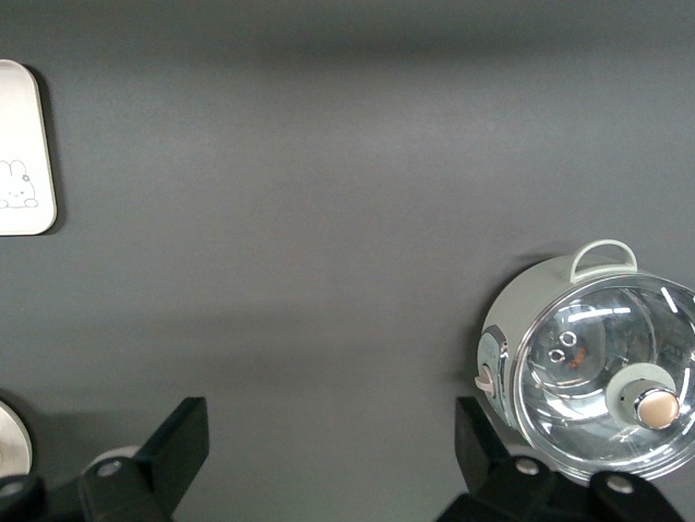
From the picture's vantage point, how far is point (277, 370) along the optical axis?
60.3cm

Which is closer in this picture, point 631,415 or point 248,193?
point 631,415

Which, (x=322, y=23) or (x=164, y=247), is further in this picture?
(x=164, y=247)

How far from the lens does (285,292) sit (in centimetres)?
58.3

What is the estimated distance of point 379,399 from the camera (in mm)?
606

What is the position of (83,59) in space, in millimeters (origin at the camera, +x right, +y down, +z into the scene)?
(-339, -258, 540)

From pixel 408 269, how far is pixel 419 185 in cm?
11.3

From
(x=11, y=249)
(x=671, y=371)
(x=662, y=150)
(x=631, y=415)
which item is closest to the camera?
(x=631, y=415)

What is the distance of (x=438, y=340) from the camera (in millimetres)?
589

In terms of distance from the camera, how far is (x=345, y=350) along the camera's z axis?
1.951 ft

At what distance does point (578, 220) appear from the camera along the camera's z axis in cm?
55.6

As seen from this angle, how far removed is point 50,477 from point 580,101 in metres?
0.93

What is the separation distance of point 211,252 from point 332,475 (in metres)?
0.37

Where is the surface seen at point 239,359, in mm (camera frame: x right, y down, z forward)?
(-154, 141, 601)

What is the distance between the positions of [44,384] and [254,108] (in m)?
0.50

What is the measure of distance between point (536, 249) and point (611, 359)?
0.16 metres

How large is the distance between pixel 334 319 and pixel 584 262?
0.33 metres

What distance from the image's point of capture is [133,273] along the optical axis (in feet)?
1.92

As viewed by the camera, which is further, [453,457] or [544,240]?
[453,457]

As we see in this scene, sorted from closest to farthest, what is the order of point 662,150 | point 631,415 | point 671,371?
point 631,415
point 671,371
point 662,150

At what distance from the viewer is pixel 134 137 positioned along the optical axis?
1.817 ft

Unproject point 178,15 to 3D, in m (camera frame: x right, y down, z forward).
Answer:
(-0.212, -0.308, 0.528)

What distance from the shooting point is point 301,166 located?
55.4 centimetres
